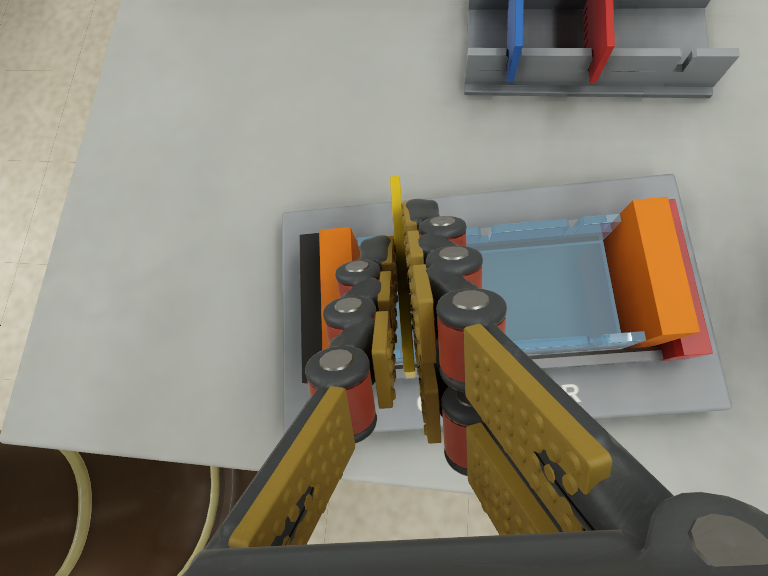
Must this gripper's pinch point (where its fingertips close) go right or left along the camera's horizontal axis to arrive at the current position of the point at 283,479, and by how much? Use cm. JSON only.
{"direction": "left", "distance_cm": 2.4}

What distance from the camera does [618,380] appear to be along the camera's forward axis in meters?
0.221

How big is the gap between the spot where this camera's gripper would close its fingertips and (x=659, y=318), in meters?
0.105

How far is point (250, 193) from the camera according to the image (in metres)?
0.283

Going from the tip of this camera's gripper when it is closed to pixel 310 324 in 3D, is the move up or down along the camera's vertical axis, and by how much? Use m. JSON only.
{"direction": "down", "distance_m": 0.022}

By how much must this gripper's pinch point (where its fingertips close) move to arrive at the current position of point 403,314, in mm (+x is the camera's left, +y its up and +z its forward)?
(0, -14, 0)

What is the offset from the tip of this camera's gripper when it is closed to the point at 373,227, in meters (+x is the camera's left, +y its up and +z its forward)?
(0.012, 0.028, 0.084)

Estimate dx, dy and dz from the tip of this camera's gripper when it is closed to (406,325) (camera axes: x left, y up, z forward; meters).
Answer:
(-0.002, -0.018, -0.001)

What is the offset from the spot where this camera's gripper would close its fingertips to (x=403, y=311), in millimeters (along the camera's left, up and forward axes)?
(-1, -13, 0)

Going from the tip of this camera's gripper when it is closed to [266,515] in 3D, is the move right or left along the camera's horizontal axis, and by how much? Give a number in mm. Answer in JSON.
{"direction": "left", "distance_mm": 25}

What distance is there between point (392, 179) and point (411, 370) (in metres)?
0.074

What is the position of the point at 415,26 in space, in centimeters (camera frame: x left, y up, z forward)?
(-2.0, 16.8, 30.2)

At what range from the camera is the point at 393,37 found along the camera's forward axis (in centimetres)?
30.2

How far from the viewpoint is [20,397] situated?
264 millimetres

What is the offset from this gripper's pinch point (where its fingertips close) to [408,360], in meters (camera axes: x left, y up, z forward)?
(-0.002, -0.030, -0.004)

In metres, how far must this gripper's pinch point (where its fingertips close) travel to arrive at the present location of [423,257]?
0.041

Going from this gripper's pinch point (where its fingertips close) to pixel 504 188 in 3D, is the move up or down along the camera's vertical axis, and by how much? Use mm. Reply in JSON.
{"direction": "up", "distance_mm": 52}

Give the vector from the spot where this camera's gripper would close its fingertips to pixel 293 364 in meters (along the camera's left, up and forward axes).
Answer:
(0.052, -0.043, 0.069)

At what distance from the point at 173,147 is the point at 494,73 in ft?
0.661
